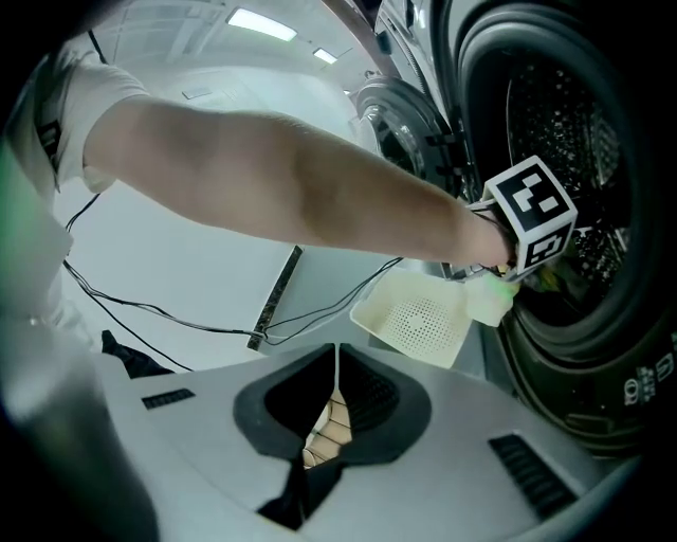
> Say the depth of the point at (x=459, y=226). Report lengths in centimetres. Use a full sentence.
The estimated depth of the point at (x=459, y=226) from the camera is 12.2 cm.
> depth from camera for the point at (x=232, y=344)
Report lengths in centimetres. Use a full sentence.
The estimated depth of the point at (x=232, y=344) from the camera is 88.8 cm.
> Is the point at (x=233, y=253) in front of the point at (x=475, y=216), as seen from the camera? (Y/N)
N.
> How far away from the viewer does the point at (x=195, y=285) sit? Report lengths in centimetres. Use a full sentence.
Looking through the camera, the point at (x=195, y=285) is about 76.5 cm away.
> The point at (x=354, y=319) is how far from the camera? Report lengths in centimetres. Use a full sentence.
The depth of the point at (x=354, y=319) is 63.6 cm.
